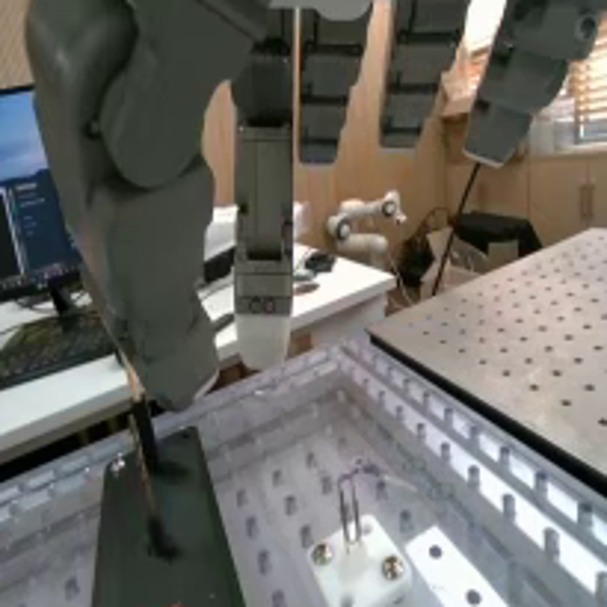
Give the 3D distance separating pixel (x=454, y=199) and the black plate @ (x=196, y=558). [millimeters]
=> 3170
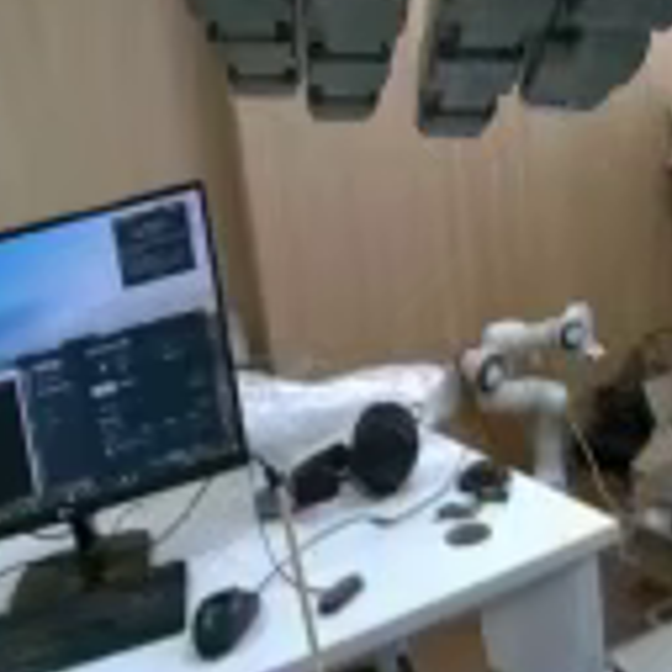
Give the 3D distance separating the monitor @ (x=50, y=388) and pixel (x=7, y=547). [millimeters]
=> 316
